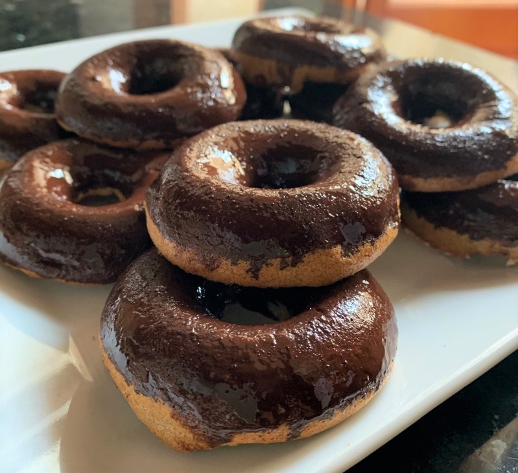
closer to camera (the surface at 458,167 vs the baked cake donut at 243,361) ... baked cake donut at 243,361
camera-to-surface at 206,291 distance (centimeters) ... 26
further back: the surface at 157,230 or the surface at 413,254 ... surface at 413,254
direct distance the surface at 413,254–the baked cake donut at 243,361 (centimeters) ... 11
